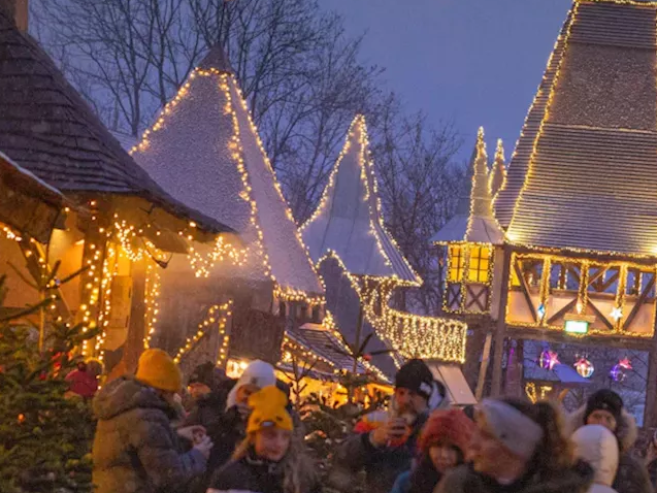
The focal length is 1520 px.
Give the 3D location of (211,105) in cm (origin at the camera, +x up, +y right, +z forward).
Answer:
(220, -181, 2385)

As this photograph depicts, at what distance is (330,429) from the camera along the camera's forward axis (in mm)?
11390

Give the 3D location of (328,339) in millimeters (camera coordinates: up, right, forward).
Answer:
(-1953, 3, 31788)

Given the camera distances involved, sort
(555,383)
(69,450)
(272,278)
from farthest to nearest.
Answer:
(555,383) > (272,278) > (69,450)

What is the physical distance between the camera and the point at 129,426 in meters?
7.99

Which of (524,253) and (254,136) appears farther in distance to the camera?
(524,253)

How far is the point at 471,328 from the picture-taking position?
4213cm

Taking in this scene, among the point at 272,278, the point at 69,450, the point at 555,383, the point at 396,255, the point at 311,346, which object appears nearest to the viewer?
the point at 69,450

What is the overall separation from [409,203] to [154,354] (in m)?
53.2

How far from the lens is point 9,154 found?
15.1 metres

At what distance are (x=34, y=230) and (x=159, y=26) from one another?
35.5 meters

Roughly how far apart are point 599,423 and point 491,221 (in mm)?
33429

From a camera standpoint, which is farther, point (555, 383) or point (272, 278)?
point (555, 383)

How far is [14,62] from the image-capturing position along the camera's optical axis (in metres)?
15.9

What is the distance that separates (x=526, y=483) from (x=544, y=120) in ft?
128

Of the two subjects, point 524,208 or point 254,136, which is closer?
point 254,136

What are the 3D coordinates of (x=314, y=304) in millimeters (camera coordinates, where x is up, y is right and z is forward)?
(-1176, -288, 30669)

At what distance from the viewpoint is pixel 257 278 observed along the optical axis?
903 inches

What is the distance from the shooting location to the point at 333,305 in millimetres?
38796

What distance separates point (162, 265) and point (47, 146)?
2.57 metres

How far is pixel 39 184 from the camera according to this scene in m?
11.1

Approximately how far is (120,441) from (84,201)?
724 cm

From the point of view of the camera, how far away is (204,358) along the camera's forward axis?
72.1 ft
